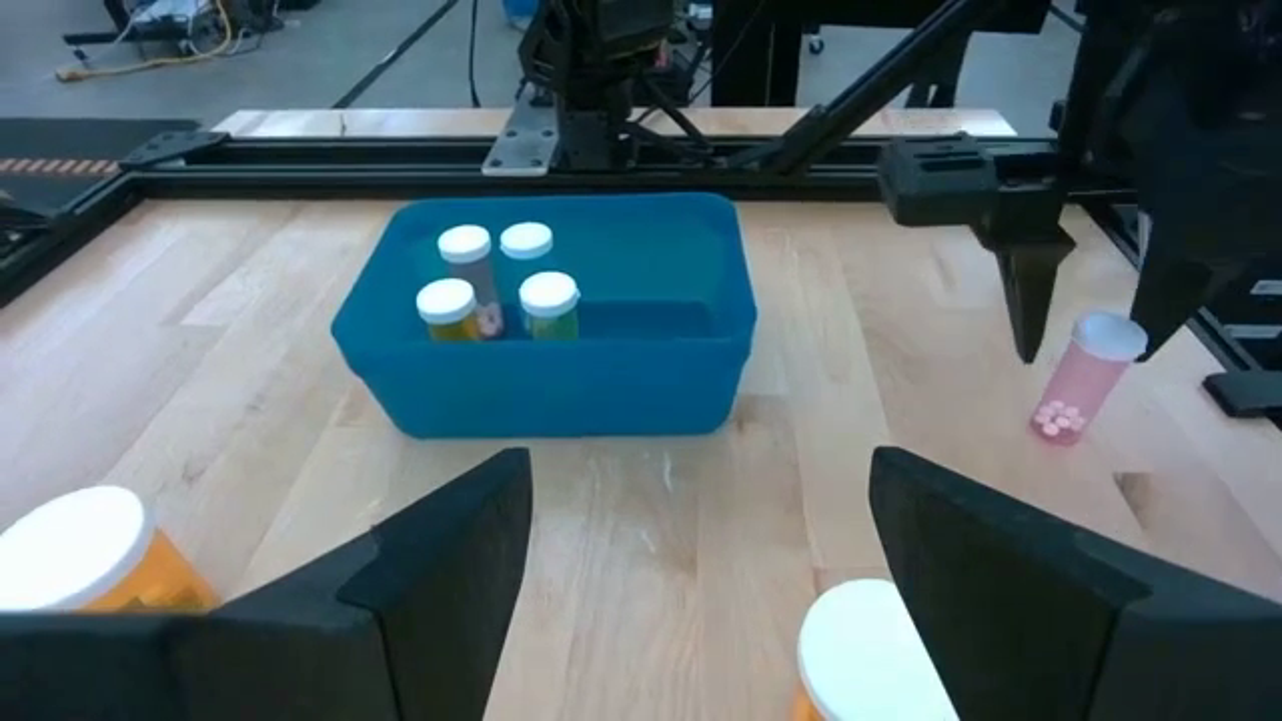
To stop the small pink bottle at (x=1110, y=339) from being pushed sideways into the white cap at (x=447, y=297), which side of the small pink bottle at (x=1110, y=339) should a stopper go on, left or right, as the camera sees it? Answer: Left
If the white cap at (x=447, y=297) tows the small pink bottle at (x=1110, y=339) behind it, which way is the pair heading in the image, left or right? Answer: Left
